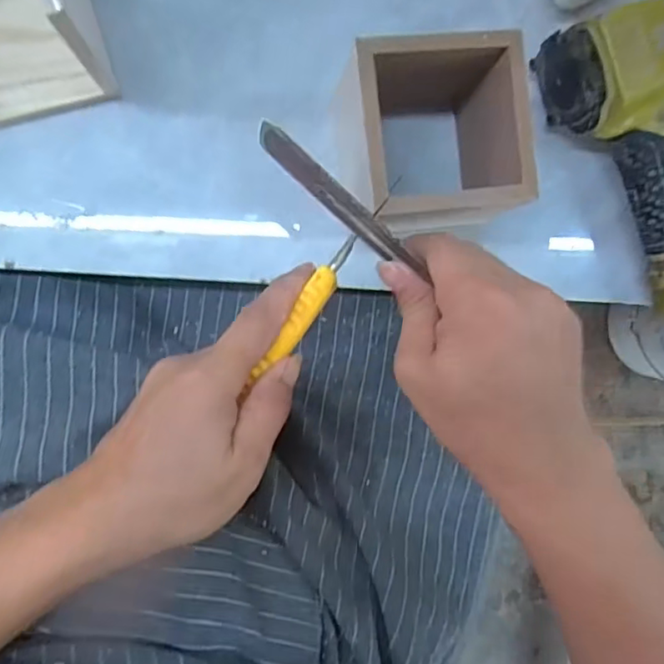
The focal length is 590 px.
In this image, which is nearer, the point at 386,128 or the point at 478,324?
the point at 478,324

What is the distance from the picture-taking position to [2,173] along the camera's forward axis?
0.348 m

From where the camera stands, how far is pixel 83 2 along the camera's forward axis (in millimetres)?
346

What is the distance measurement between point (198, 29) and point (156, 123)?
6.4 cm

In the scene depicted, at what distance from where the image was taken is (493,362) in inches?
9.82

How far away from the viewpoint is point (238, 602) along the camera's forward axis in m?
0.318

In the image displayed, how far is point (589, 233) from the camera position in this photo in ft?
1.320

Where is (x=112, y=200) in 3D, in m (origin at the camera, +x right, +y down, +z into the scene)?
(-0.136, -0.081, 0.368)

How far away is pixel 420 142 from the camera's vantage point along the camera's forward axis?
0.389m

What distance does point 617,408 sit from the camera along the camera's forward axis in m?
1.164

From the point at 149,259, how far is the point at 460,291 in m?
0.204

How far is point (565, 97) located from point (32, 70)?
316 millimetres

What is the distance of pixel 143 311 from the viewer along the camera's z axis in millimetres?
401

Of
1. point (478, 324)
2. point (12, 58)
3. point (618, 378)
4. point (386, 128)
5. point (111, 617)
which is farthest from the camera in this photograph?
point (618, 378)

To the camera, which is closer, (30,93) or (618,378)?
(30,93)

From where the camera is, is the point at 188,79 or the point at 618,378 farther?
the point at 618,378

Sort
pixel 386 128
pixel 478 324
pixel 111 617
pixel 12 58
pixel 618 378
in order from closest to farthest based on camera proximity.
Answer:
pixel 478 324 → pixel 111 617 → pixel 12 58 → pixel 386 128 → pixel 618 378

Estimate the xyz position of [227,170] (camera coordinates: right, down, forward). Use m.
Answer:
(-0.065, -0.101, 0.371)

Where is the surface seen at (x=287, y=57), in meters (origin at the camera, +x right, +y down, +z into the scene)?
(-0.028, -0.174, 0.376)

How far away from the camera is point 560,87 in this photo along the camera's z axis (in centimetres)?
36.6

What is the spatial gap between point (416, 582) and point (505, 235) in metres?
0.231

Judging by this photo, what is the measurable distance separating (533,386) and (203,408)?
0.471 ft

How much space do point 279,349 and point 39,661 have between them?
17.6cm
